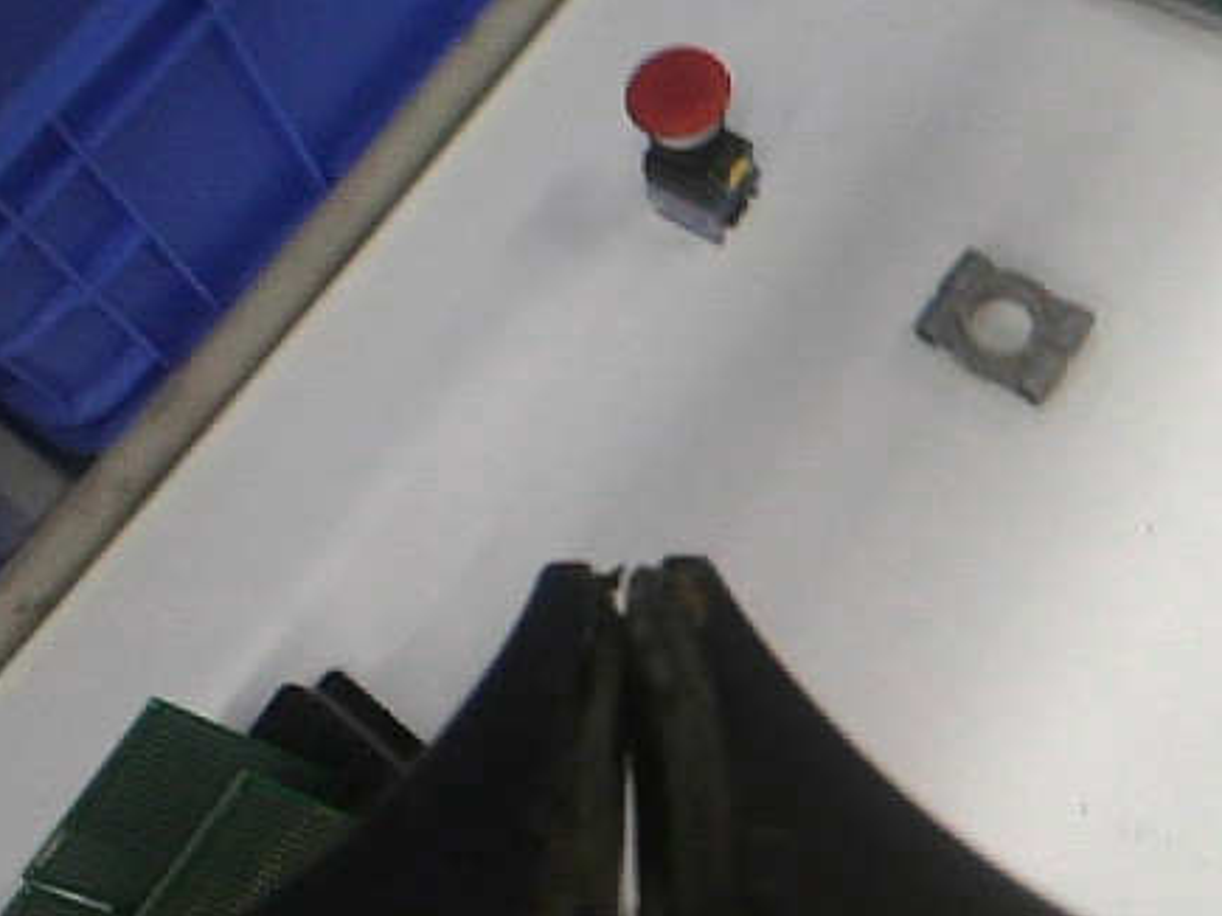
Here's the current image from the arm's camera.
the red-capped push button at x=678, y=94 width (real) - 36 mm
